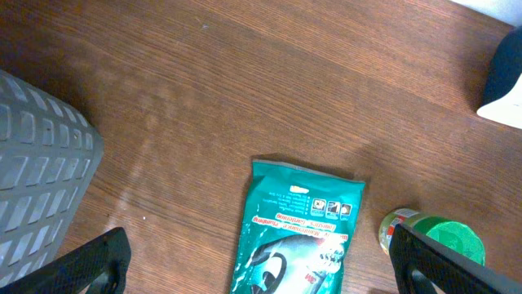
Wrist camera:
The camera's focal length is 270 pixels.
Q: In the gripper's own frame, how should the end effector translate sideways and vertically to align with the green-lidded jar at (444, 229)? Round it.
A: The alignment correction needed for the green-lidded jar at (444, 229) in the gripper's frame is 18 centimeters to the right and 11 centimeters down.
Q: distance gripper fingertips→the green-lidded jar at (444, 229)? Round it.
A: approx 25 centimeters
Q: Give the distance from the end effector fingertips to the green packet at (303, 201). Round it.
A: The fingertips are 22 centimeters from the green packet at (303, 201).
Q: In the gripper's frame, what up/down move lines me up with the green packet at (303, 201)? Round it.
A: The up/down move of the end effector in its own frame that lines it up with the green packet at (303, 201) is 12 centimeters down.
